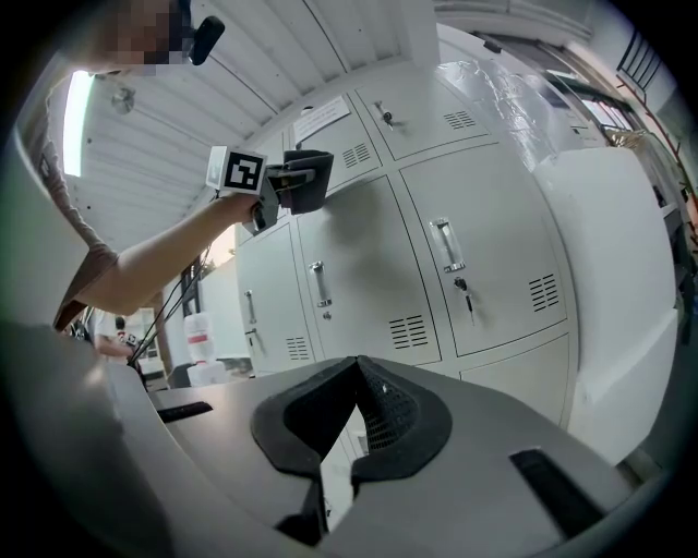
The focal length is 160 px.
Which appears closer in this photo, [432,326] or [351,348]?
[432,326]

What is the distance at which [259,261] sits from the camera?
1.578ft

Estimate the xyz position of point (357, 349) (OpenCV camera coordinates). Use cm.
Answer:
(0.7, 15.9, 34.5)

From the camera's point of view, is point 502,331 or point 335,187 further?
point 335,187

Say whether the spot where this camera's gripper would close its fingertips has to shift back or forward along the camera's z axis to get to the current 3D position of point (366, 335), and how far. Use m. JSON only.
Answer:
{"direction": "forward", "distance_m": 0.232}

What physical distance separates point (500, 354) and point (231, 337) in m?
2.486

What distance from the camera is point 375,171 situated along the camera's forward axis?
13.86 inches

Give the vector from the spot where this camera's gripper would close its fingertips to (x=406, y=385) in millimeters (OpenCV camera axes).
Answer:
(32, -1, -37)

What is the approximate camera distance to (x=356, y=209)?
14.37 inches

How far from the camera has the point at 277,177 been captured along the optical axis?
242mm

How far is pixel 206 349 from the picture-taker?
111.2 cm

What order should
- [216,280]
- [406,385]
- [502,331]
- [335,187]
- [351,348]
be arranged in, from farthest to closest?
1. [216,280]
2. [335,187]
3. [351,348]
4. [502,331]
5. [406,385]

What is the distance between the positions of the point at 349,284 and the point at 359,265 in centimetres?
4.8

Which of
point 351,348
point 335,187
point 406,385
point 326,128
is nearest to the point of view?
point 406,385

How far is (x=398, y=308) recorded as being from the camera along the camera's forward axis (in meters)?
0.318

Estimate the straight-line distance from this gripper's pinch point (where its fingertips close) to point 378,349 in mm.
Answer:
248

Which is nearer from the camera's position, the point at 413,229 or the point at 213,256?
the point at 413,229

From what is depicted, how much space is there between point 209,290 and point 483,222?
307.8cm

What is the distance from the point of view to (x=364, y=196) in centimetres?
35.8

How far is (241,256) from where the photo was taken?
523mm

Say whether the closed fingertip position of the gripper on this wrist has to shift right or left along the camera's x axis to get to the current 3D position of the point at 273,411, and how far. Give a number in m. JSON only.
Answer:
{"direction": "left", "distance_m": 0.024}

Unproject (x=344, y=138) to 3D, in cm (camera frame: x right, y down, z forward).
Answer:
(-2.9, -39.9, 39.3)

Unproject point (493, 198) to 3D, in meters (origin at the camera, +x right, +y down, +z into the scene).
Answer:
(0.280, -0.158, 0.254)

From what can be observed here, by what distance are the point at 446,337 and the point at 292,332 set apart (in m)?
0.367

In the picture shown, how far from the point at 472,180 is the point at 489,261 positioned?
0.567ft

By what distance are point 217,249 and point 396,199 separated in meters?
2.807

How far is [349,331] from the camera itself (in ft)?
1.160
